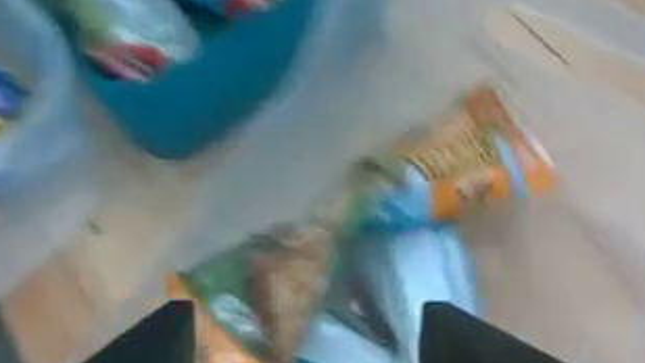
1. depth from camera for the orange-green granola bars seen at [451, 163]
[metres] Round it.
0.22 m
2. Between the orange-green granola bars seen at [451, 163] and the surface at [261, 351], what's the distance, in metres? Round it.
0.08 m
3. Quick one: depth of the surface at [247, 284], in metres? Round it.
0.18 m
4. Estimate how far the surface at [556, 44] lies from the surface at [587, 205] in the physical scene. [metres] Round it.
0.07 m
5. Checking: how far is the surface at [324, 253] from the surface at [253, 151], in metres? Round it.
0.08 m
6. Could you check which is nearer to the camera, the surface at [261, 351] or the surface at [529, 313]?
the surface at [261, 351]
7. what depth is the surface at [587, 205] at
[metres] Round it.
0.25 m
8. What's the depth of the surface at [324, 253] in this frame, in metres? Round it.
0.19 m
